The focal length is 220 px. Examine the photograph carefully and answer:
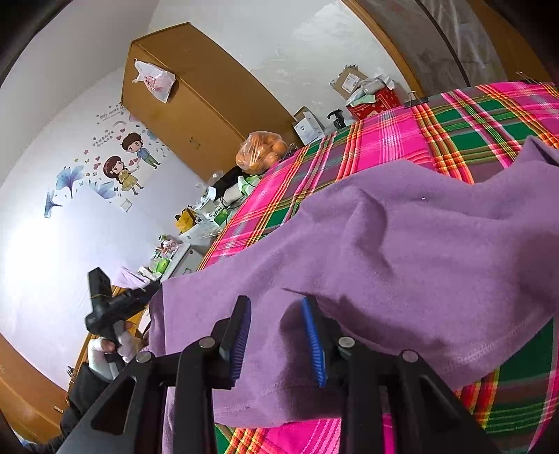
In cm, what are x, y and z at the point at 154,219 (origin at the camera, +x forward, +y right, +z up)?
(160.4, -104.2, 21.9)

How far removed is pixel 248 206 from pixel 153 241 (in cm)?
149.5

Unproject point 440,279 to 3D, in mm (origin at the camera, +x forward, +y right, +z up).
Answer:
(96, 94, -20)

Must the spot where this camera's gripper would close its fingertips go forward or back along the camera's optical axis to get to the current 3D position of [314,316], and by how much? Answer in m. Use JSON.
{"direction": "back", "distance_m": 0.031}

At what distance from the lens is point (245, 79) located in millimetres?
1250

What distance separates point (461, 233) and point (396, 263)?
0.05 m

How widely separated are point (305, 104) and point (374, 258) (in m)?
1.66

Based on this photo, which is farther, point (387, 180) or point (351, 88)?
point (351, 88)

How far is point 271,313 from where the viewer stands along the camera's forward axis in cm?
16.2

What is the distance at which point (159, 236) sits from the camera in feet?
5.31

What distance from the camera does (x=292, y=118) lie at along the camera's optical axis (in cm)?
152.0

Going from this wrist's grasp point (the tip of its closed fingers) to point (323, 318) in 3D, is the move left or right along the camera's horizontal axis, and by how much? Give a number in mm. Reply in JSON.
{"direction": "right", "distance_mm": 21}

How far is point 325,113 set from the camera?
4.502 feet

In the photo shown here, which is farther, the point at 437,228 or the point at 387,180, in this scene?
the point at 387,180

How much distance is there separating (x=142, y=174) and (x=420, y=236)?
6.593 ft

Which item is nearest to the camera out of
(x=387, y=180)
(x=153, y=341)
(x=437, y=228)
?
(x=437, y=228)

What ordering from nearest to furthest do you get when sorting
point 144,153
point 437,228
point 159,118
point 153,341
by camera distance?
1. point 437,228
2. point 153,341
3. point 159,118
4. point 144,153

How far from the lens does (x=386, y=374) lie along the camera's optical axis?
6.1 centimetres

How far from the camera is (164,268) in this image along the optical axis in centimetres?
136.7

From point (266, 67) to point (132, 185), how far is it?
1.45 metres

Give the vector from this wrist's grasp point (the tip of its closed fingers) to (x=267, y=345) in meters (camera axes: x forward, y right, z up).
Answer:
(0.010, -0.008, -0.034)

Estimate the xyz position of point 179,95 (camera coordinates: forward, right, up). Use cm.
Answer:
(106.1, -64.9, 99.5)

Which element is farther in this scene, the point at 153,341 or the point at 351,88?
the point at 351,88

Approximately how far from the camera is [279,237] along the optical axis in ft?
0.75

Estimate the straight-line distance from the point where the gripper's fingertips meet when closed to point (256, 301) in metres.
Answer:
0.06

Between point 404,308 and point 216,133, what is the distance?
1.50m

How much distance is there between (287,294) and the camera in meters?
0.17
